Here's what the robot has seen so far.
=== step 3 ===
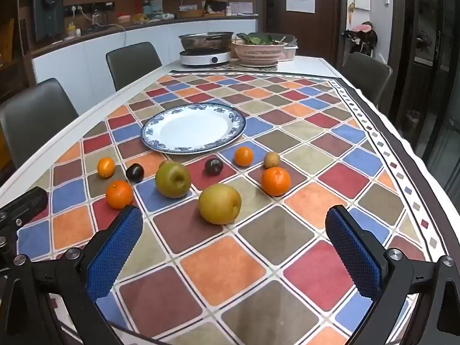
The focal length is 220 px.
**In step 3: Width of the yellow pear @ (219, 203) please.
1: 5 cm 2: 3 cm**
1: 5 cm

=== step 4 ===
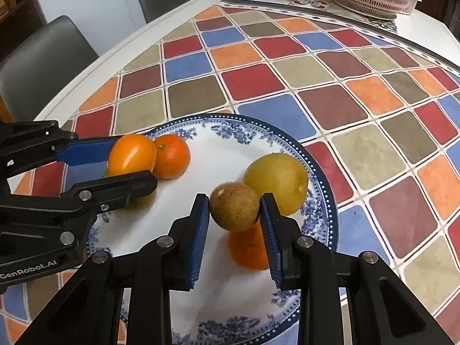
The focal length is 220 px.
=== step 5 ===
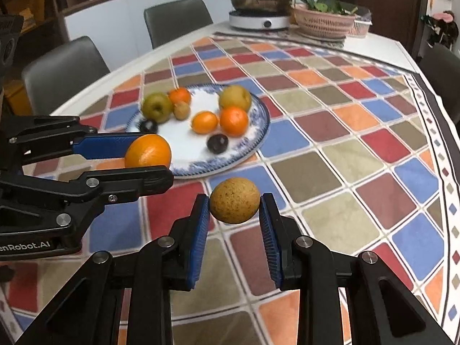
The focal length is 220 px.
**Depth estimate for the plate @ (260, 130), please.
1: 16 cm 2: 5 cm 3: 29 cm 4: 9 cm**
3: 29 cm

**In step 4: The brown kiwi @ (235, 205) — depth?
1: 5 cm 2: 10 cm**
2: 10 cm

